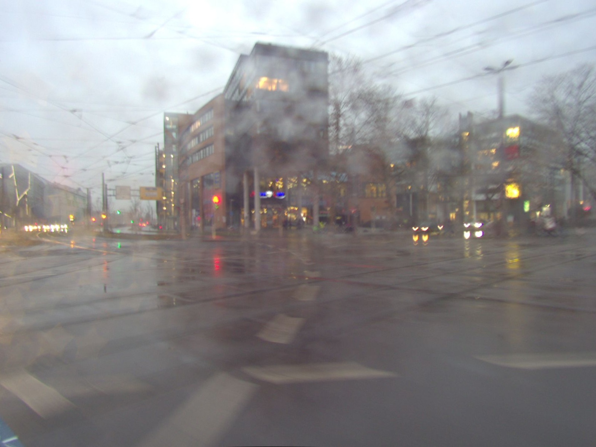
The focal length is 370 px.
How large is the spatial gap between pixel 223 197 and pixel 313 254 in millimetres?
50104

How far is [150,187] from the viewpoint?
2387 inches

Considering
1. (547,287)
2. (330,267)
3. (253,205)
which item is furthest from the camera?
(253,205)

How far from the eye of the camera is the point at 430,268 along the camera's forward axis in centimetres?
1118

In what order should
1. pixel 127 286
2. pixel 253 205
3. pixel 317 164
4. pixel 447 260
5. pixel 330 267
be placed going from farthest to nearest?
1. pixel 253 205
2. pixel 127 286
3. pixel 317 164
4. pixel 447 260
5. pixel 330 267

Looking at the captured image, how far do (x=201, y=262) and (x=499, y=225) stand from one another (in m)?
30.5

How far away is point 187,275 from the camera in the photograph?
9778mm

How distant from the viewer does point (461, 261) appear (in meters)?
12.8

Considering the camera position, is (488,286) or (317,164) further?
(317,164)

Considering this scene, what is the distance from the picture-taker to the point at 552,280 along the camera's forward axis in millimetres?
8682

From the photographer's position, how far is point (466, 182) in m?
64.1

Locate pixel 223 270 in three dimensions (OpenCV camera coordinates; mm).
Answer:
(-2268, 1370, 11134)

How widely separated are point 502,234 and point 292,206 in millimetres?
49144

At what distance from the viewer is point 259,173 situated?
2210 inches

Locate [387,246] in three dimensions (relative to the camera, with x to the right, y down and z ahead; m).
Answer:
(4.76, 1.20, 20.31)

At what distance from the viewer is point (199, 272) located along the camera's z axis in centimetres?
1048

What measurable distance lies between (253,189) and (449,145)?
3240 cm

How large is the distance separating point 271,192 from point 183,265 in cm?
5597

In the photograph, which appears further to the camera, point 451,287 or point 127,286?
point 127,286

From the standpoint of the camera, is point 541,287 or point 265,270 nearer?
point 541,287

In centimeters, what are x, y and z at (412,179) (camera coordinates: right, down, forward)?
(1748, -658, 5817)

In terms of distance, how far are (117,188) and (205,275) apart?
180ft

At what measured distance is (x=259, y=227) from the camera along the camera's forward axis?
55.9 meters
